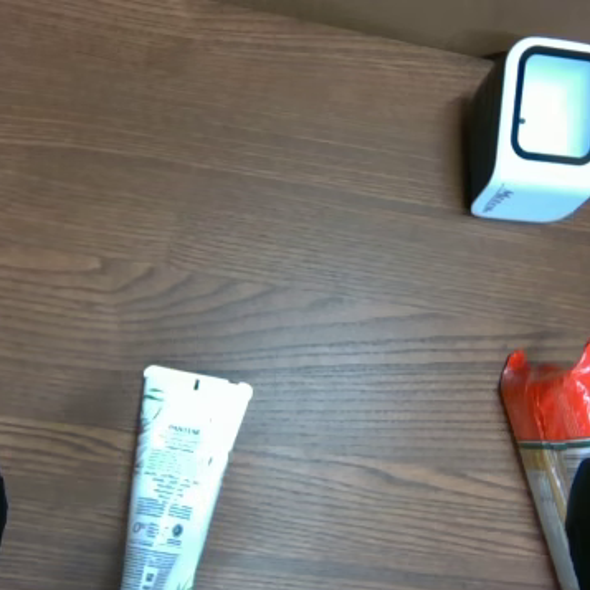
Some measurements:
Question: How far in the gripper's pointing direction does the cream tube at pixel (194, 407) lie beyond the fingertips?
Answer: The cream tube at pixel (194, 407) is 9.0 inches ahead.

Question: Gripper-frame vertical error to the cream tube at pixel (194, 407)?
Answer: The TCP, moving up or down in gripper coordinates to center on the cream tube at pixel (194, 407), needs to go 6.2 inches down.

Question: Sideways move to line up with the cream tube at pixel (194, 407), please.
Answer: Approximately 2.3 inches to the left.

